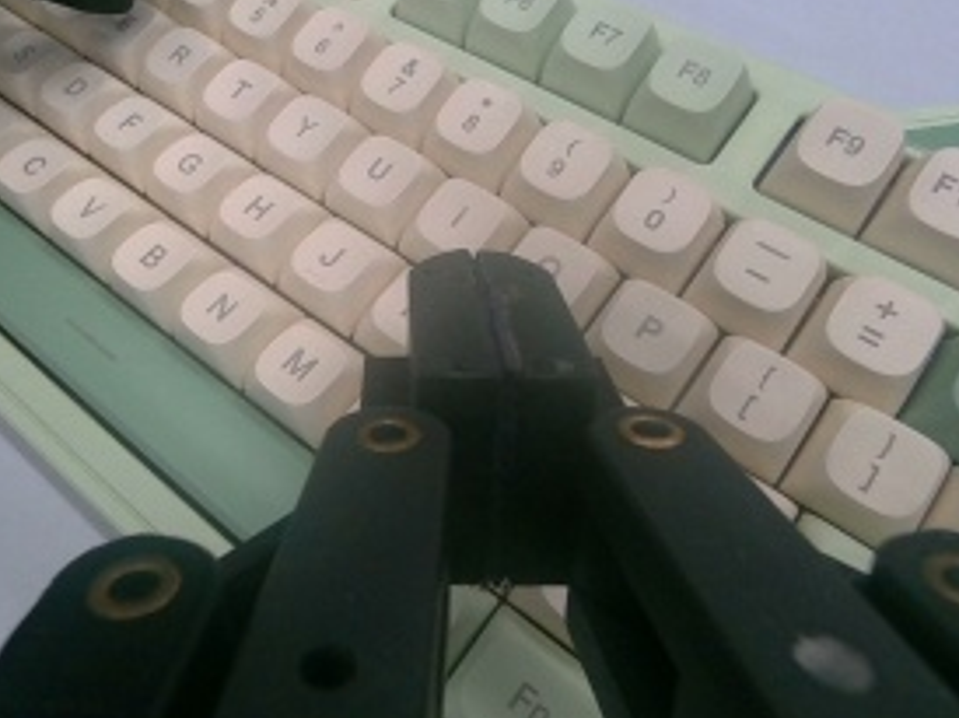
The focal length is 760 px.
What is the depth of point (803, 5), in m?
0.19
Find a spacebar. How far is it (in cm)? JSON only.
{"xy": [222, 453], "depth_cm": 12.3}
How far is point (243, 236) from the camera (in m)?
0.14
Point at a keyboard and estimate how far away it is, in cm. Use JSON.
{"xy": [134, 197], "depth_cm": 14.9}
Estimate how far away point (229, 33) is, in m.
0.16
